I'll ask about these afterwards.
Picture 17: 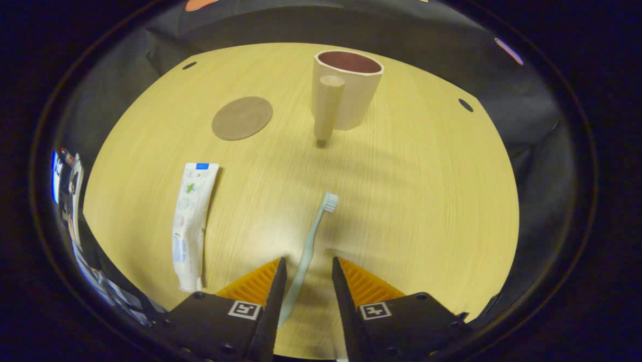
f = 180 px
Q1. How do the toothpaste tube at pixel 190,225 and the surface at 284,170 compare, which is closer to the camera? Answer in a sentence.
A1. That's the toothpaste tube at pixel 190,225.

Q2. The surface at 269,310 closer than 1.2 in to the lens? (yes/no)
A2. No.

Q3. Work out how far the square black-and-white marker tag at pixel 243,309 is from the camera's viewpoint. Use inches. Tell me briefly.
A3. 2.2 in, roughly.

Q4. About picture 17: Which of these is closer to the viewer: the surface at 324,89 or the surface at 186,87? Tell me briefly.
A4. Looks like the surface at 324,89.

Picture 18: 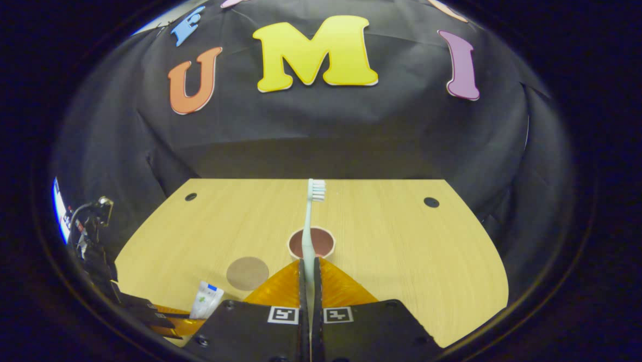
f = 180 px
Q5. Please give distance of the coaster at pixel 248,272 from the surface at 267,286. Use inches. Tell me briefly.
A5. About 9.4 in, straight-line.

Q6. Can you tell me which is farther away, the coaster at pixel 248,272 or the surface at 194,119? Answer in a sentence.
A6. The surface at 194,119 is further away.

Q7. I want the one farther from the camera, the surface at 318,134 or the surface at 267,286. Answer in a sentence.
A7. My answer is the surface at 318,134.

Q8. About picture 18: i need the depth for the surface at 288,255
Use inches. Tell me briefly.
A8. Roughly 12.4 in from the viewpoint.

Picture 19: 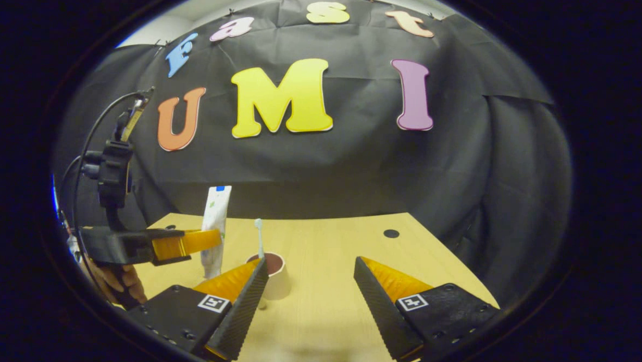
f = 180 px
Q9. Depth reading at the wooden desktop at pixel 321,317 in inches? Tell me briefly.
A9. Roughly 8.3 in from the viewpoint.

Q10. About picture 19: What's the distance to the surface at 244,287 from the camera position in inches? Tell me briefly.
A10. Estimated at 3.4 in.

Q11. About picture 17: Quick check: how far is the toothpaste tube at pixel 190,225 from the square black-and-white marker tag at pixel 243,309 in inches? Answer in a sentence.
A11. I get 4.4 in.

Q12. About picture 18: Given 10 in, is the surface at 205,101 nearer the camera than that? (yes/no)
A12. No.

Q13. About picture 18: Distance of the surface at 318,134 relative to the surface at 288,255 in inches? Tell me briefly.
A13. About 14.7 in, straight-line.

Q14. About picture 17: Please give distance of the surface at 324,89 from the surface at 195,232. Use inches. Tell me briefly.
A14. Close to 7.2 in.

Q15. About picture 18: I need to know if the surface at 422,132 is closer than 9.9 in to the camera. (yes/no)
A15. No.

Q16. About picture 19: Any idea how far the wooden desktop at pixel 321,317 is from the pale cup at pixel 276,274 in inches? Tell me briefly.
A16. About 4.9 in, straight-line.

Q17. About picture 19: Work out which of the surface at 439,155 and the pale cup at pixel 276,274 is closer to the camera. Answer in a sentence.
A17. Pretty sure it's the pale cup at pixel 276,274.

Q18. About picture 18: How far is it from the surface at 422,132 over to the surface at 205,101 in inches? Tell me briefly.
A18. ~28.6 in

